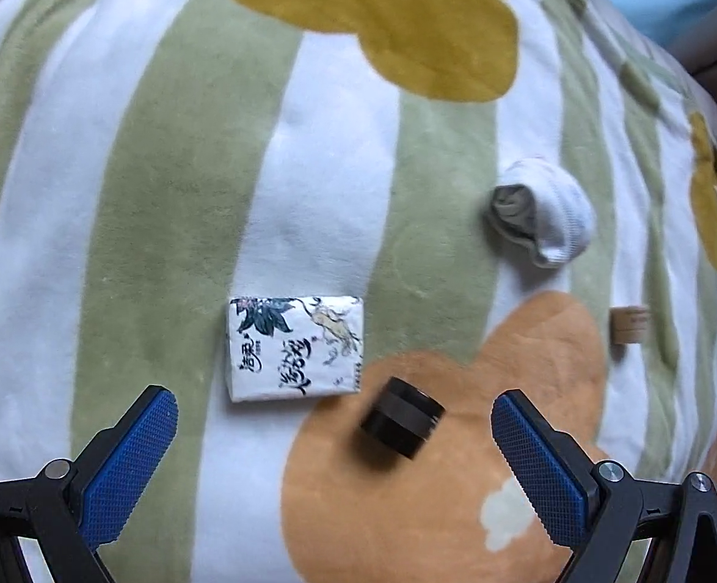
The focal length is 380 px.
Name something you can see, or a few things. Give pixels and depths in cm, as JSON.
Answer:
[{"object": "rolled white sock", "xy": [543, 213], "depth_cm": 19.7}, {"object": "white printed packet", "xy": [297, 347], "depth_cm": 17.0}, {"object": "tan round tin", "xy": [629, 324], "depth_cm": 24.3}, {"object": "small black cylinder", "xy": [402, 416], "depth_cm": 17.6}]

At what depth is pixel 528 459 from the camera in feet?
0.281

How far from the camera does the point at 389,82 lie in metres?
0.215

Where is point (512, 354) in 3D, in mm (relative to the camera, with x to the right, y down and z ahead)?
(98, 39, 225)

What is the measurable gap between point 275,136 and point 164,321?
0.372 feet

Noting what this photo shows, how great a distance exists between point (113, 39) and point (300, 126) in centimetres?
13.5

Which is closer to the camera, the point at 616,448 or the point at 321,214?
the point at 321,214

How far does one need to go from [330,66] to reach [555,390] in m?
0.258

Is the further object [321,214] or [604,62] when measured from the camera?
[604,62]

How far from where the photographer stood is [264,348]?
0.165 meters

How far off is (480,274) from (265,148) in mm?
144

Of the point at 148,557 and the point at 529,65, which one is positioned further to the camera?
the point at 529,65

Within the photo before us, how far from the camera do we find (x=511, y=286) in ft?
0.746

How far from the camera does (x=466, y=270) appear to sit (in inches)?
8.64

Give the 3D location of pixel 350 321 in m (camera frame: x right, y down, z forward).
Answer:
(-0.004, 0.014, 0.179)

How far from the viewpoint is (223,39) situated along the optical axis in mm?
178

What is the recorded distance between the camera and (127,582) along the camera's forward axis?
0.138 m

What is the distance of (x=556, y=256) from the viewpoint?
207 millimetres
